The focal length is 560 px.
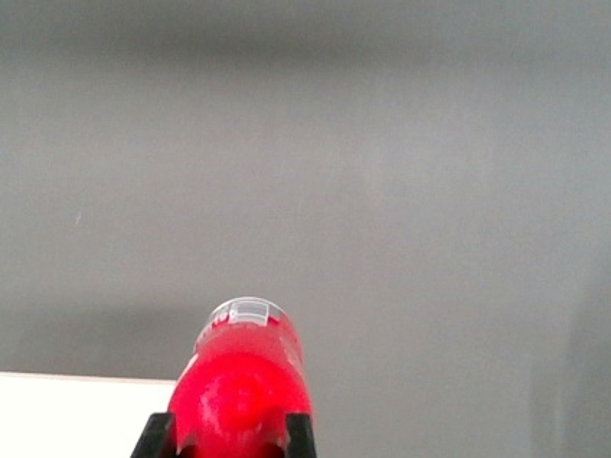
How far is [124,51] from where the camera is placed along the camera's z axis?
0.541 m

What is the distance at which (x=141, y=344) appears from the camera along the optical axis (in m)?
0.572

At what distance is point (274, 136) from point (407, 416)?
34.5 centimetres

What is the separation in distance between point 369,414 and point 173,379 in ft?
0.727

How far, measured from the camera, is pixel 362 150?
1.938 ft

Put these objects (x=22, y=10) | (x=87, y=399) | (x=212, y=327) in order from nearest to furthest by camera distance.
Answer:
(x=212, y=327) → (x=22, y=10) → (x=87, y=399)

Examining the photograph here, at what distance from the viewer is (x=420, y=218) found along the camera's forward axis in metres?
0.609

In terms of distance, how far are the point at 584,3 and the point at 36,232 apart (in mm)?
616

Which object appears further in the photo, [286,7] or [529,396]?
[529,396]

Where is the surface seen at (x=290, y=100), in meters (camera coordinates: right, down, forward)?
(-0.016, -0.131, 0.573)

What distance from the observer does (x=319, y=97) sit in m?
0.578

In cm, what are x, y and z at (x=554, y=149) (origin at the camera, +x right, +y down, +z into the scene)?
(26.7, -8.5, 62.6)

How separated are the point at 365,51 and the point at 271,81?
10.1 centimetres

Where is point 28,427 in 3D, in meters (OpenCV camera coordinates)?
(-0.295, 0.211, 0.557)

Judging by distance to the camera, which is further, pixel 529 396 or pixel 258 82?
pixel 529 396

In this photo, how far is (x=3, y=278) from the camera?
54.2 centimetres

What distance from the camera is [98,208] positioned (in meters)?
0.552

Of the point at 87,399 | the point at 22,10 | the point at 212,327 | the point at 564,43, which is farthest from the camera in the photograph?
the point at 564,43

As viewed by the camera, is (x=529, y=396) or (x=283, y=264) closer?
(x=283, y=264)

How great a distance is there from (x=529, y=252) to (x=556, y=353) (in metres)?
0.124

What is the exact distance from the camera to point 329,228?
0.593 m

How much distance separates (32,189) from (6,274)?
0.302ft

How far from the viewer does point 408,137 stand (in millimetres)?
598
